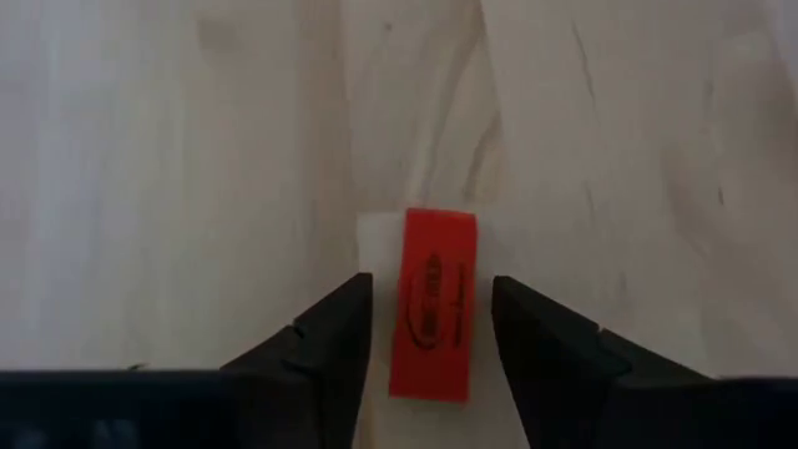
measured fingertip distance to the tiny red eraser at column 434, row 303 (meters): 0.002
